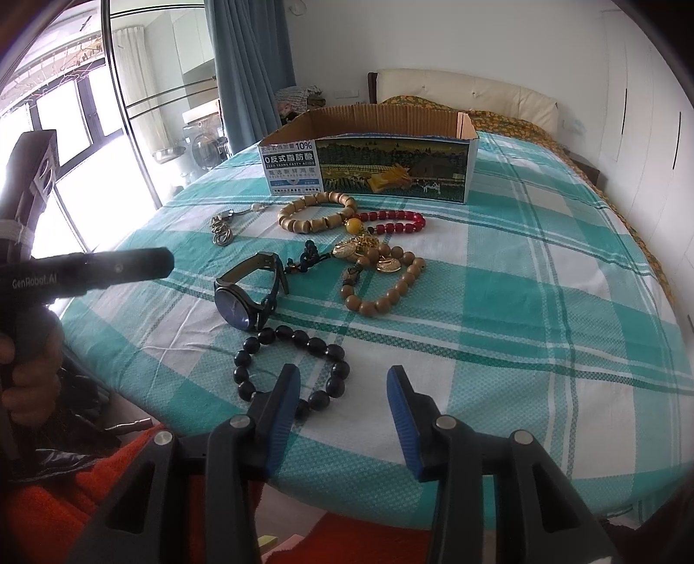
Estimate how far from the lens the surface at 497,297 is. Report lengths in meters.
Roughly 0.191 m.
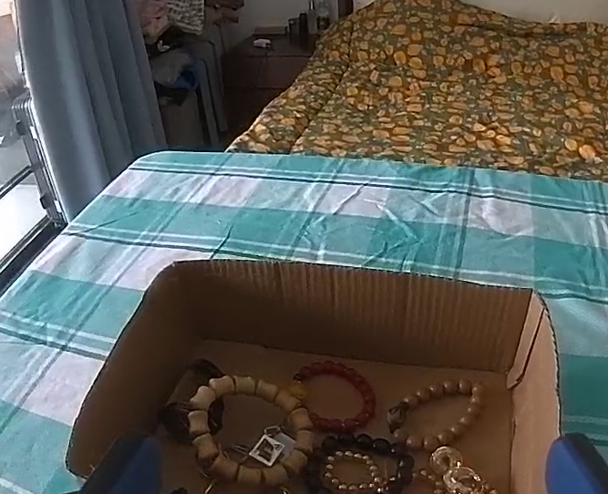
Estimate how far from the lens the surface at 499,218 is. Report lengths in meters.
Roughly 0.623 m.
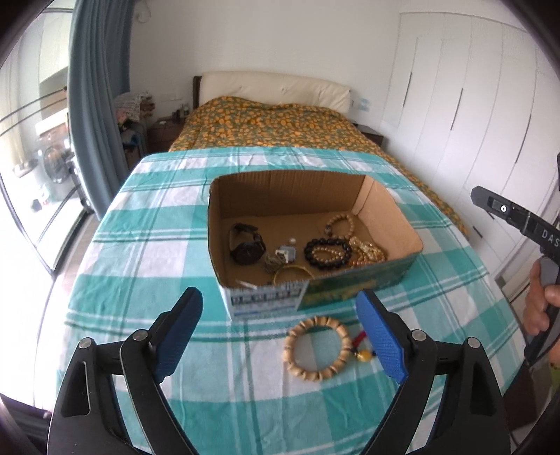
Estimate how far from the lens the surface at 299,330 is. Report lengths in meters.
Roughly 0.242 m.
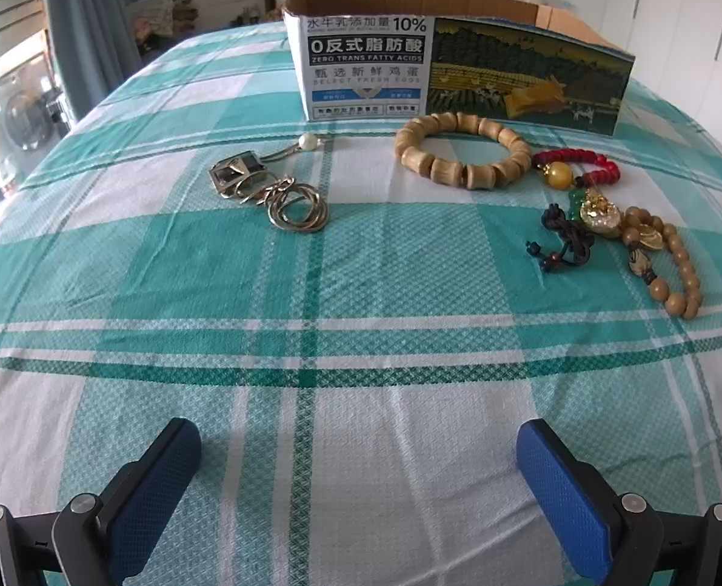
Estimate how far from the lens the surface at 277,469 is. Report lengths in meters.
Roughly 0.102 m.
